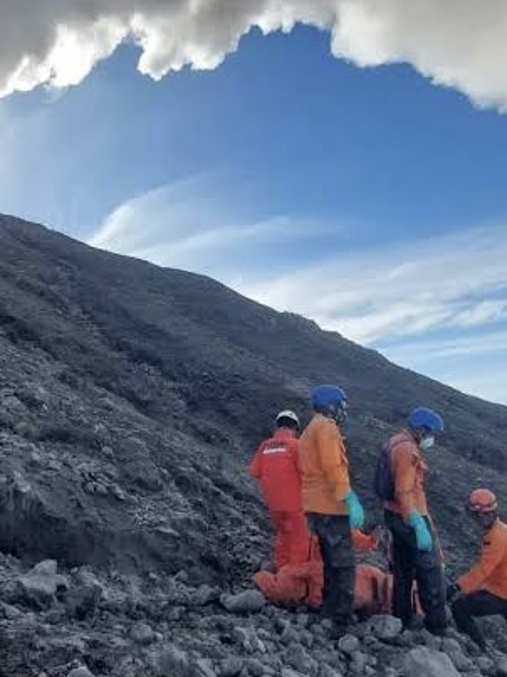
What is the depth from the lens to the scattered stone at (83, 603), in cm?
573.6
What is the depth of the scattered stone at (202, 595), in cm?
687.5
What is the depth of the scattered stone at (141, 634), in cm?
538.7
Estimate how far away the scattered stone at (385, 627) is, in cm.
675.4
